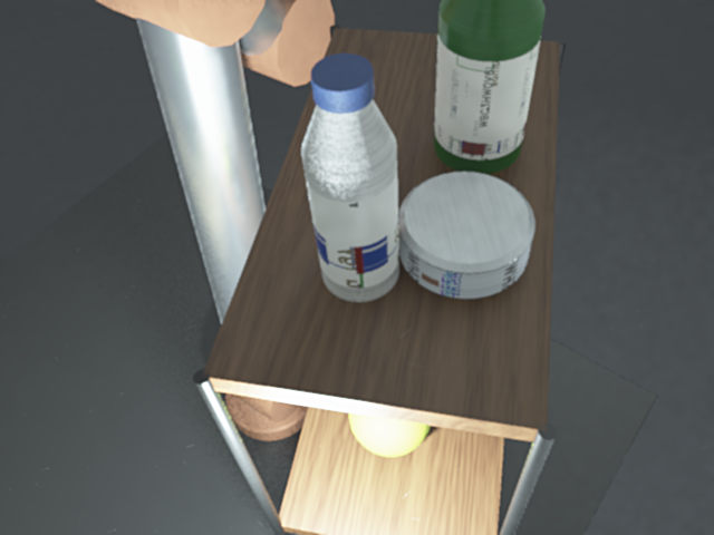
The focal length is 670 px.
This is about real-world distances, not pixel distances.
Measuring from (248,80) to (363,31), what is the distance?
218.6 centimetres

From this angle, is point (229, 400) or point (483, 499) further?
point (229, 400)

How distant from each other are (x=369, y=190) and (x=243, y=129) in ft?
1.036

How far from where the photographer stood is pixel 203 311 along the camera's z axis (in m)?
1.156

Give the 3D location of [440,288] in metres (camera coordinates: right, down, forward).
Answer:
(0.052, 0.013, 0.415)

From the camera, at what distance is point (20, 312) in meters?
1.179

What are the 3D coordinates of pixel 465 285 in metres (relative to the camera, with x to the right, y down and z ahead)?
(0.066, 0.011, 0.406)

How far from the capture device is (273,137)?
246.2 cm

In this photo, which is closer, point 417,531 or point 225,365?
point 225,365

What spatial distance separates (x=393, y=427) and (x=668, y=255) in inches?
66.46

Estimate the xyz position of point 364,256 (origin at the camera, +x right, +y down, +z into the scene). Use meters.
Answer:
(0.004, -0.006, 0.390)

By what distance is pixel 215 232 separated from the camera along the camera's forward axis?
70.0cm

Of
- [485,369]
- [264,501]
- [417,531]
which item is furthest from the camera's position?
[417,531]

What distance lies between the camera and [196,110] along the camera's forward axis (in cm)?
58.7

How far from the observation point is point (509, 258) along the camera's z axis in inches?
15.69

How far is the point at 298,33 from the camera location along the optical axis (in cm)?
72.4

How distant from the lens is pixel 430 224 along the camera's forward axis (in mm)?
416

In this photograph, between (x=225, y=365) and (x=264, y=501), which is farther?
(x=264, y=501)

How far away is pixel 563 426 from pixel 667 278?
1.175 metres

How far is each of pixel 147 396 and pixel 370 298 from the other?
2.449 ft

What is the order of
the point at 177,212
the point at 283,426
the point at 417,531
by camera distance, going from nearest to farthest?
the point at 417,531
the point at 283,426
the point at 177,212

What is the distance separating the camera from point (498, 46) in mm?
403

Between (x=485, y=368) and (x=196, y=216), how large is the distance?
40.5 centimetres
